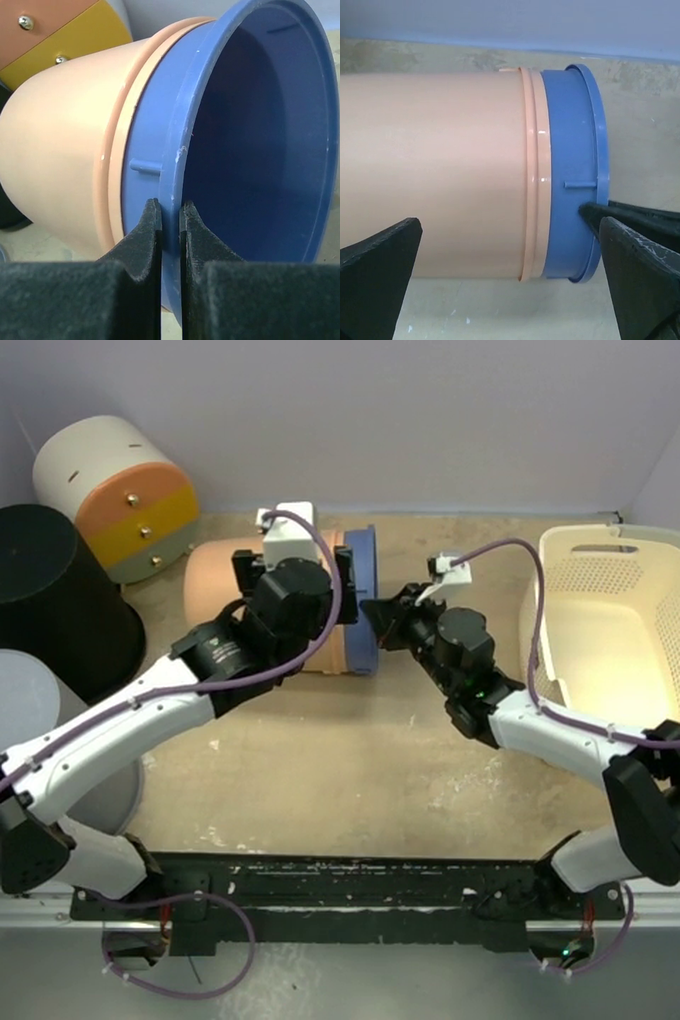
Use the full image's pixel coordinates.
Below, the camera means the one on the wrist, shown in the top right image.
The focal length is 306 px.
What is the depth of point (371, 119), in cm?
23.6
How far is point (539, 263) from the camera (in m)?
0.270
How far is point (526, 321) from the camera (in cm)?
40.4
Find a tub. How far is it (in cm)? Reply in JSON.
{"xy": [399, 170], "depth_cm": 22.8}
